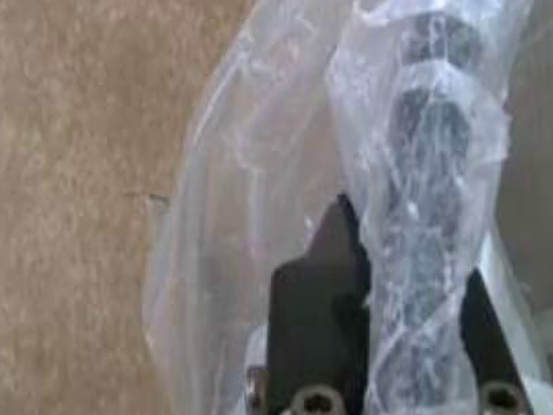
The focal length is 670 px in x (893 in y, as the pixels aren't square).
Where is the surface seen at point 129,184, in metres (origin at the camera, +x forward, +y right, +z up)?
(0.437, -0.094, 0.011)

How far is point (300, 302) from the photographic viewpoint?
11.8 cm

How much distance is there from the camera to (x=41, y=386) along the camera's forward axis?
391 mm

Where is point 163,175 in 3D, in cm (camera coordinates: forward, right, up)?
(43.8, -7.2, 1.5)

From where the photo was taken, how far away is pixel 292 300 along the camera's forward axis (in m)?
0.118

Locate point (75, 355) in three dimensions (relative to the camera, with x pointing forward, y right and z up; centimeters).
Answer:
(39.7, -11.8, -6.6)

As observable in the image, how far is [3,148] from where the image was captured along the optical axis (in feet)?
1.491

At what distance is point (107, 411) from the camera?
383mm

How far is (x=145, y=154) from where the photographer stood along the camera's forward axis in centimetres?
44.5

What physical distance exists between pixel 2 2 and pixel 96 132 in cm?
12.0

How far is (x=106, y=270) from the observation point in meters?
0.416

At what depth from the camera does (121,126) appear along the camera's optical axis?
453 millimetres

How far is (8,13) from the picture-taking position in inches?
19.55
